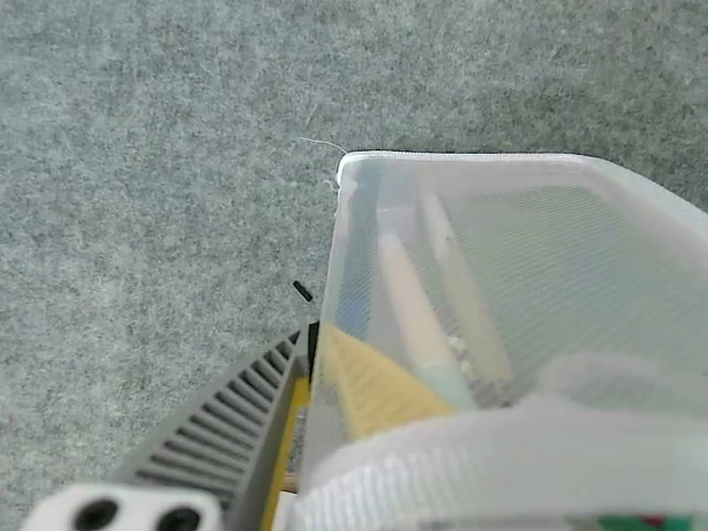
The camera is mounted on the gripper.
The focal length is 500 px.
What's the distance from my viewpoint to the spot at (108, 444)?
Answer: 26.3cm
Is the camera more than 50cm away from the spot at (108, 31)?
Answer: No
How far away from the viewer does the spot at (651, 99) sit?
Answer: 26.2cm
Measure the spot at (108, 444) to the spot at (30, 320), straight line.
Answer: 7.5cm
